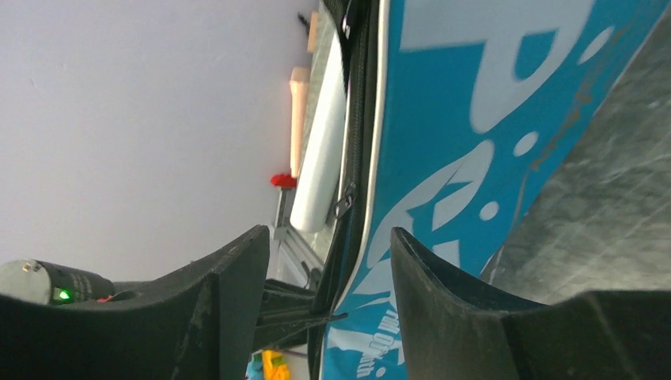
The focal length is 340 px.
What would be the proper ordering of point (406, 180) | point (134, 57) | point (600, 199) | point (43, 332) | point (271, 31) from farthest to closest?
point (271, 31), point (134, 57), point (600, 199), point (406, 180), point (43, 332)

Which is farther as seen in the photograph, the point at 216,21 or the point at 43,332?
the point at 216,21

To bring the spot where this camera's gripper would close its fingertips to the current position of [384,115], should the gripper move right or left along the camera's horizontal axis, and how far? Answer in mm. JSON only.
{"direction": "right", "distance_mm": 22}

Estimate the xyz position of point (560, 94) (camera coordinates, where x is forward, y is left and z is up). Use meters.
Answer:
(0.196, -0.126, 0.054)

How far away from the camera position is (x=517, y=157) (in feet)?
0.735

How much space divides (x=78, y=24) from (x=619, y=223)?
2.453 feet

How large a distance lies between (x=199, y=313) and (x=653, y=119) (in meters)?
0.300

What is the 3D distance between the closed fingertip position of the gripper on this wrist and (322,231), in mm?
520

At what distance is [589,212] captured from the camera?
266 millimetres

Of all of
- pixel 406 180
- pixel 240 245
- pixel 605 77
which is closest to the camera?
pixel 240 245

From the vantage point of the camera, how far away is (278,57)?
0.708m

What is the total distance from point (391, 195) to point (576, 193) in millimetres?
194

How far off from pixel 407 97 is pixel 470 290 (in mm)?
81

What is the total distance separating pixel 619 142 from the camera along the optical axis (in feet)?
0.818

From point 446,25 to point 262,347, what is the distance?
0.237 metres

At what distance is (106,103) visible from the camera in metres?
0.595

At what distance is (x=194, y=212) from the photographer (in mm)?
733

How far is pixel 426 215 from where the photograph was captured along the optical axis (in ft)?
0.685

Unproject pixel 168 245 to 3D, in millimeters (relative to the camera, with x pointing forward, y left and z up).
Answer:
(731, 370, -121)

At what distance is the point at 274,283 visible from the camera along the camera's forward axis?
12.18 inches

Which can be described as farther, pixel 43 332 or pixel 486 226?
pixel 486 226

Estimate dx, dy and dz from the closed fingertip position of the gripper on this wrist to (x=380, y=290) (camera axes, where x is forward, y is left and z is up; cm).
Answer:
(11.3, -3.5, -6.0)

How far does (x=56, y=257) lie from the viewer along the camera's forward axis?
0.638 metres

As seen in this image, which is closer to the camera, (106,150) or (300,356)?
(106,150)

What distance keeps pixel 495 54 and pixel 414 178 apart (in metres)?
0.065

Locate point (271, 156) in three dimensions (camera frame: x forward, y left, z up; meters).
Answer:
(0.774, 0.159, 0.072)

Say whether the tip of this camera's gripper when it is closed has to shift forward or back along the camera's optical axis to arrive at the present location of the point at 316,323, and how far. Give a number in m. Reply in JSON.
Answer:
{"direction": "forward", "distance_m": 0.127}
